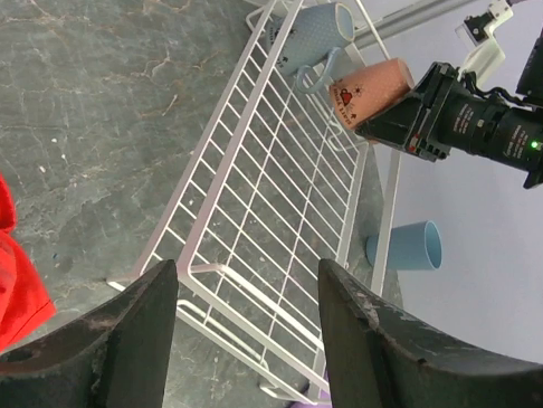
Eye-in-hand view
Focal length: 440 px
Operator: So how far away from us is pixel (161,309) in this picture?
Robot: 118 millimeters
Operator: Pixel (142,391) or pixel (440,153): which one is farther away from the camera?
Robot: pixel (440,153)
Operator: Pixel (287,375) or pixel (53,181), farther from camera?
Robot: pixel (287,375)
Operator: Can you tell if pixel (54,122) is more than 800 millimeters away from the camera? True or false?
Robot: false
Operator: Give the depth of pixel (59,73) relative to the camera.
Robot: 352 millimeters
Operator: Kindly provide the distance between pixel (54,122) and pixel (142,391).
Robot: 304 millimeters
